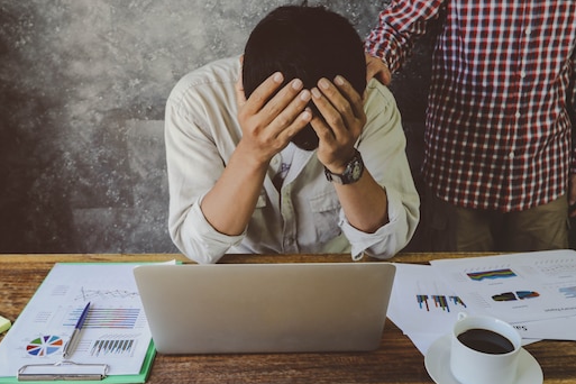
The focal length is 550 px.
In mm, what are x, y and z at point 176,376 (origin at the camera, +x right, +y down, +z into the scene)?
(-173, 287, 873)

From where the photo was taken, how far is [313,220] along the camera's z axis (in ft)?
4.74

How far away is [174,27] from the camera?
6.63 feet

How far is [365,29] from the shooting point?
6.53ft

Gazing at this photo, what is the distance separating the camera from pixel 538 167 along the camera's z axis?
1779mm

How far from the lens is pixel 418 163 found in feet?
7.09

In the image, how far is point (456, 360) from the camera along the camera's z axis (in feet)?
2.74

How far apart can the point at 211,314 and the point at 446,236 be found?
127 cm

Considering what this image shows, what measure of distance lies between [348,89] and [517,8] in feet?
2.88

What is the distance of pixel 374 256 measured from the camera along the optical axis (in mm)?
1262

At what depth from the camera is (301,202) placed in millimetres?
1429

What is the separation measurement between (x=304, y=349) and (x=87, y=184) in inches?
63.2

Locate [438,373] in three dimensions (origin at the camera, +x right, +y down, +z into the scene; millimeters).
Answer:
(233, 280, 854)

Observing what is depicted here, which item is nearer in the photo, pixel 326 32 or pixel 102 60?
pixel 326 32

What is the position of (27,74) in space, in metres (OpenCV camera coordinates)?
(-0.98, -0.44, 2.11)

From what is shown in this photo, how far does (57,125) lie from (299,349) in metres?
1.64

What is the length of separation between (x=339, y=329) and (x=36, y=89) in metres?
1.73

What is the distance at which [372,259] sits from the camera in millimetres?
1257

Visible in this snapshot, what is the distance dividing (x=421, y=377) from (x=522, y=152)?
1128 millimetres

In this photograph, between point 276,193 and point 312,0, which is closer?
point 276,193

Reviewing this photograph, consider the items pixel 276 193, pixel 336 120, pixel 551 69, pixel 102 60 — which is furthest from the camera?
pixel 102 60

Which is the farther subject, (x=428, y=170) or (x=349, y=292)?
(x=428, y=170)

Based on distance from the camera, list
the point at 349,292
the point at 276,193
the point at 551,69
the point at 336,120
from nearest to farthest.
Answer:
the point at 349,292 < the point at 336,120 < the point at 276,193 < the point at 551,69
